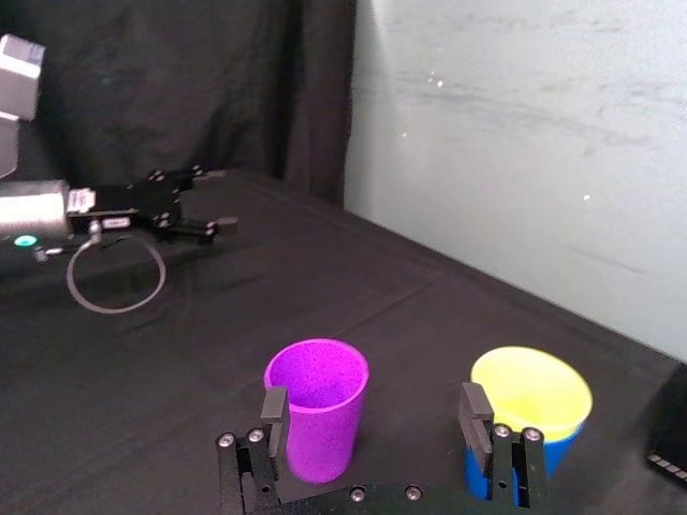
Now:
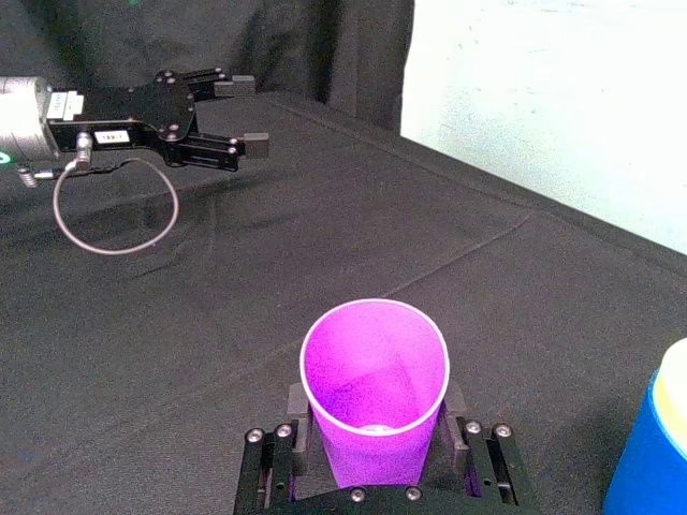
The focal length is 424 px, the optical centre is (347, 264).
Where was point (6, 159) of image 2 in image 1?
[33, 241]
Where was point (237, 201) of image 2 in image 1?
[208, 267]
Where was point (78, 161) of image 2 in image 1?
[92, 243]
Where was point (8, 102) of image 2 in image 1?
[40, 201]
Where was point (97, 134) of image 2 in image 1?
[104, 221]
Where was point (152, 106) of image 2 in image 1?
[148, 199]
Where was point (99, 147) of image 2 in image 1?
[105, 231]
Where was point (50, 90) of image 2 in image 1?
[69, 188]
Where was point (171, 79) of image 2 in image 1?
[160, 177]
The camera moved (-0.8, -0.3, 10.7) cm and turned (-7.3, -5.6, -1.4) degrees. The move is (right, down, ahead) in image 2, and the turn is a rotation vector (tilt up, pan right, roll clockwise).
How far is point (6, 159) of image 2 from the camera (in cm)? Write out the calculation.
Same point in image 1: (33, 241)
Lens distortion: small
Without the rotation = (33, 241) rotated by (7.3, 5.6, 1.4) degrees = (90, 182)
Shift in x = 90 - 6 = 84 px
Pixels from centre = 90 - 347 = -257 px
Depth = (focal length * move right - pixels from centre * move ahead) / shift = (424 * (-0.8) - (-257) * 10.7) / 84 = (-339.2 - (-2749.9)) / 84 = 2410.7 / 84 = 28.7 cm
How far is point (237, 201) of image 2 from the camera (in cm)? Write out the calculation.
Same point in image 1: (208, 267)
Lens distortion: small
Without the rotation = (208, 267) rotated by (7.3, 5.6, 1.4) degrees = (252, 210)
Shift in x = 252 - 237 = 15 px
Pixels from centre = 252 - 347 = -95 px
Depth = (focal length * move right - pixels from centre * move ahead) / shift = (424 * (-0.8) - (-95) * 10.7) / 15 = (-339.2 - (-1016.5)) / 15 = 677.3 / 15 = 45.2 cm
